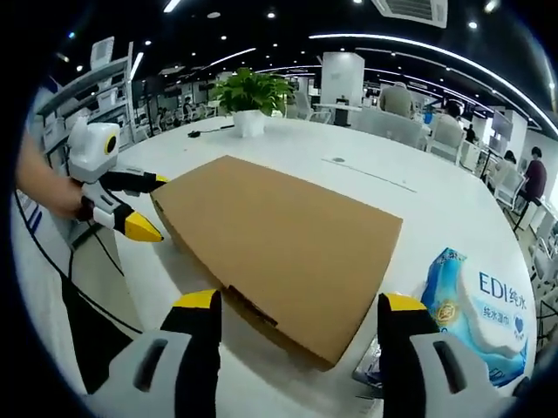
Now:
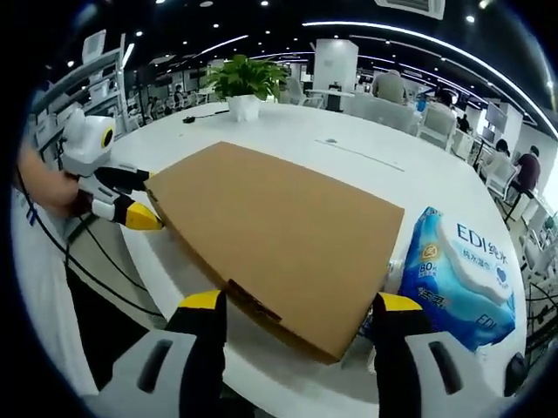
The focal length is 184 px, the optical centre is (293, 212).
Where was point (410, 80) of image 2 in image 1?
[416, 92]
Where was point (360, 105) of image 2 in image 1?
[368, 119]
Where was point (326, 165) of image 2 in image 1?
[333, 188]
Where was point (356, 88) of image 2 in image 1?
[363, 101]
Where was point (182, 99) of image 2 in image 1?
[191, 111]
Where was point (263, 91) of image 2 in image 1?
[268, 105]
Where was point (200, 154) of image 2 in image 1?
[194, 179]
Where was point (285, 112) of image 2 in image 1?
[291, 127]
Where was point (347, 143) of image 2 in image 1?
[355, 161]
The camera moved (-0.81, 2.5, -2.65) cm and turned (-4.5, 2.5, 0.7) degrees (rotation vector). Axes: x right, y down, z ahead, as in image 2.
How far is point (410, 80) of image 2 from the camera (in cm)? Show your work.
In image 1: (416, 92)
Lens distortion: too large to triangulate
Depth by eye ~ 384.1 cm
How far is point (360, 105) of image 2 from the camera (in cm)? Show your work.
In image 1: (368, 119)
Lens distortion: too large to triangulate
Depth by eye ~ 110.0 cm
